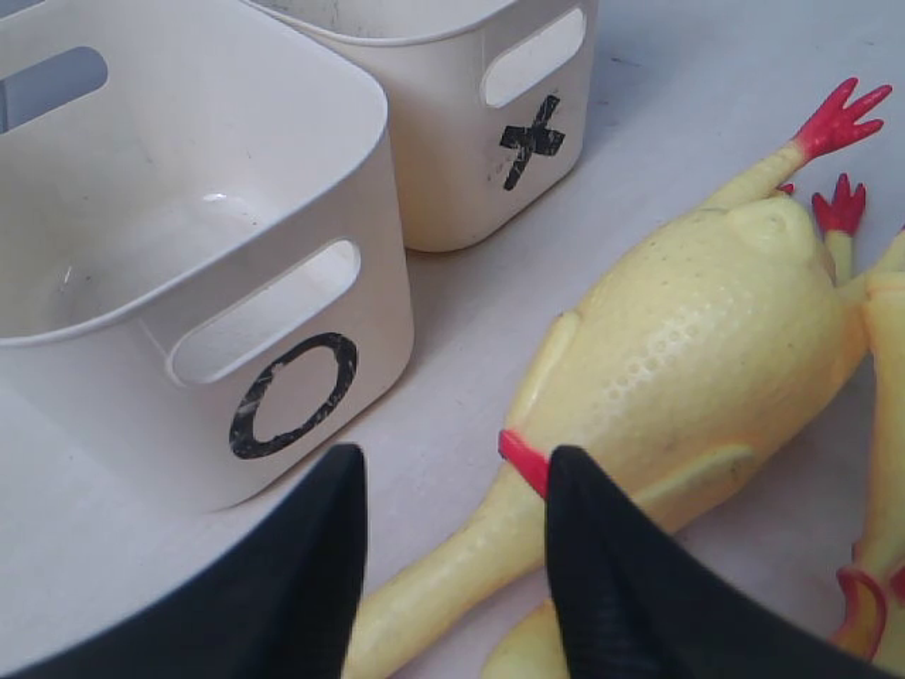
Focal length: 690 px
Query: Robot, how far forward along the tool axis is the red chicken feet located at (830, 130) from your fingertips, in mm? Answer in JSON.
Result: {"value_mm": 205}
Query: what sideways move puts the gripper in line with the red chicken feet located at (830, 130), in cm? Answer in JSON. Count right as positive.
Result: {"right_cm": 16}
